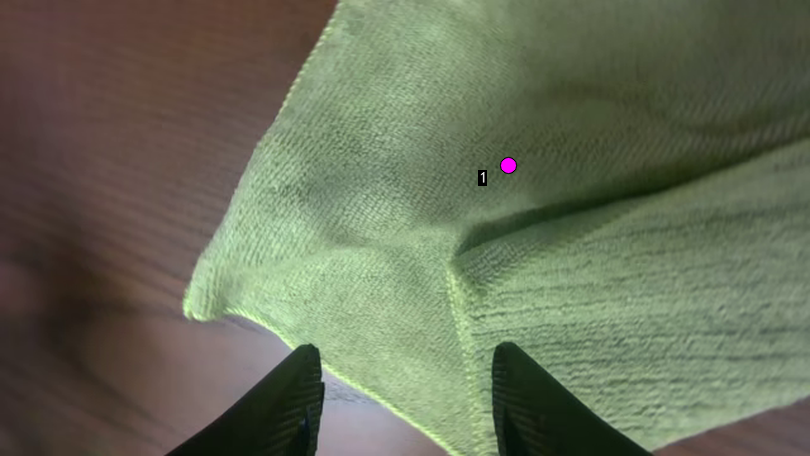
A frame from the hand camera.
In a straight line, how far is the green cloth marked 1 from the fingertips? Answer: 8.6 cm
